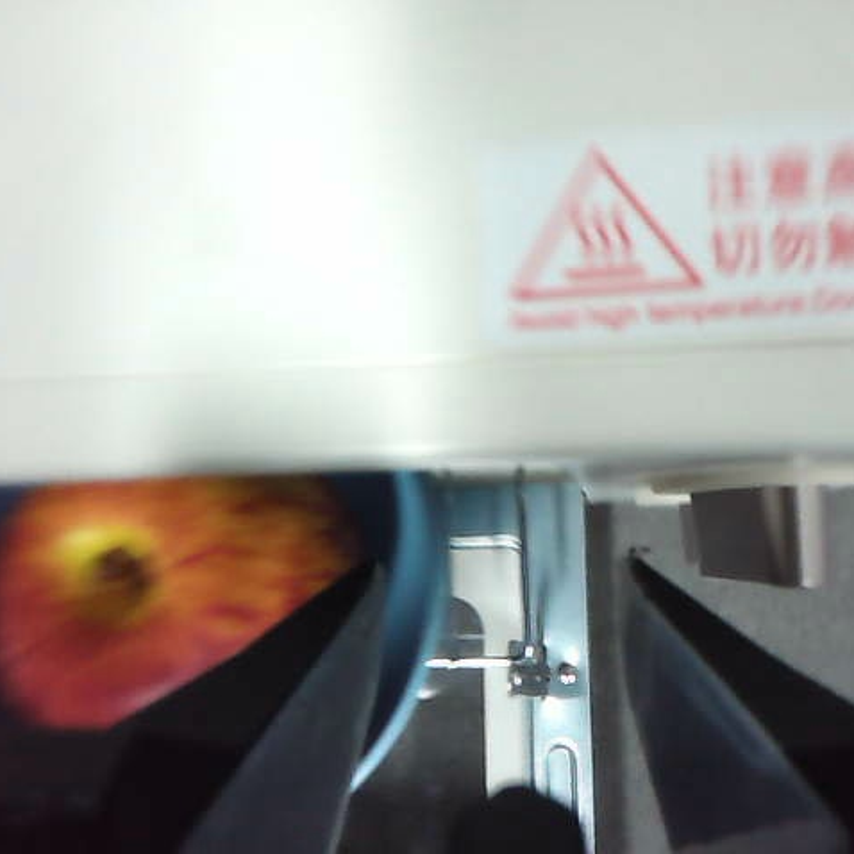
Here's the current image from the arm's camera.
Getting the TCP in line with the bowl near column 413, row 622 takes 2.0 cm left and 2.9 cm down.
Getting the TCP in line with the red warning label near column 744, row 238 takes 2.7 cm right and 5.9 cm up.
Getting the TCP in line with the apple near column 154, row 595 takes 6.8 cm left and 1.5 cm down.
